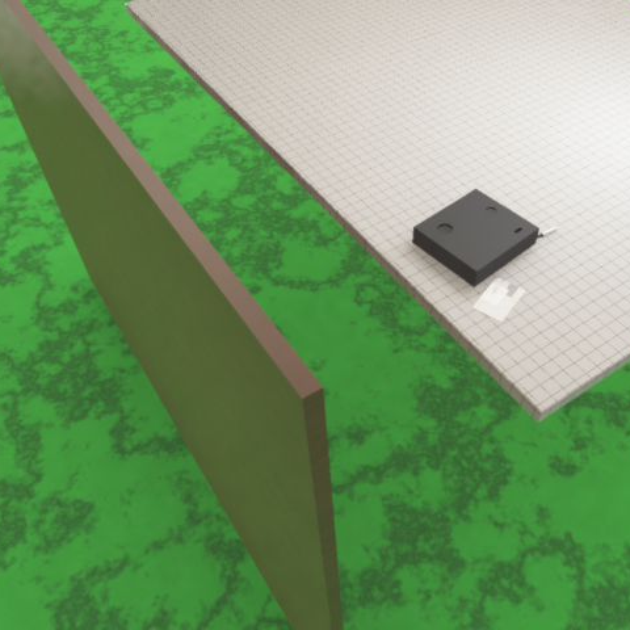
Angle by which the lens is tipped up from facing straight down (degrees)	42
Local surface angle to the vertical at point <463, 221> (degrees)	90
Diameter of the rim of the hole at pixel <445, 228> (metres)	0.028
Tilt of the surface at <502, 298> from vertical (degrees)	90
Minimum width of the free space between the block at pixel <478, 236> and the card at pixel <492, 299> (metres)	0.010
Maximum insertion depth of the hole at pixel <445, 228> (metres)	0.005
